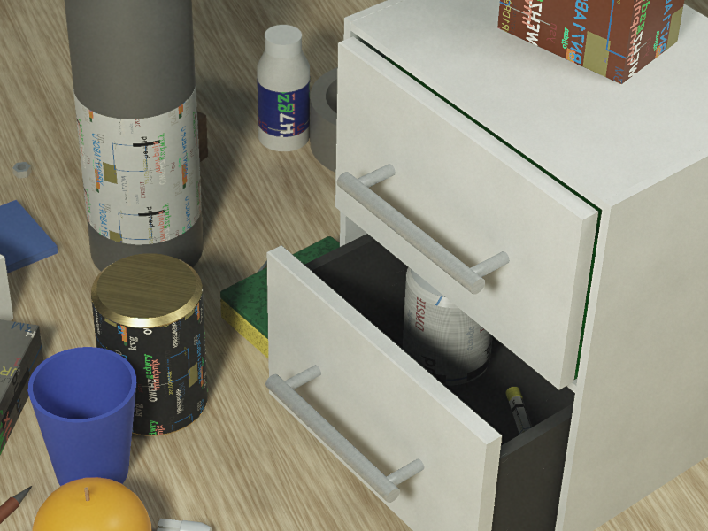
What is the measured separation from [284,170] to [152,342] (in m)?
0.330

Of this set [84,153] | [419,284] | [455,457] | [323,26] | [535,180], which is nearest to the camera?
[535,180]

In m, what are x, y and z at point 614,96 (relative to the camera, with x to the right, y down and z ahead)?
(0.154, -0.100, 1.013)

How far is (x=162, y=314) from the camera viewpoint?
1124 mm

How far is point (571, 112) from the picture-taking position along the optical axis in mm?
999

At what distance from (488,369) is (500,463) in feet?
0.695

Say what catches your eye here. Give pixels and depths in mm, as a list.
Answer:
- nut [21, 170]: 1406 mm
- can [156, 336]: 1127 mm

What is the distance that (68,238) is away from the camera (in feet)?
4.436

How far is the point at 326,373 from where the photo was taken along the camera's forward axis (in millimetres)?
1131

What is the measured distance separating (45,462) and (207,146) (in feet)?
1.178

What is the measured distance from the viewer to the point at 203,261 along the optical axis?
133.4cm

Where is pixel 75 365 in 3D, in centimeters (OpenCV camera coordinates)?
(-18.5, 6.7, 114.2)

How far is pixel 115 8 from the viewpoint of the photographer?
1158 mm

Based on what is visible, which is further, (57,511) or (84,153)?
(84,153)

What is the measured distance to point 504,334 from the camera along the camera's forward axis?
1047mm

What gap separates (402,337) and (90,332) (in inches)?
9.06

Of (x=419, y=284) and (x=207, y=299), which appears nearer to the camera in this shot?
(x=419, y=284)

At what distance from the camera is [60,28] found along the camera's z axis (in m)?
1.579
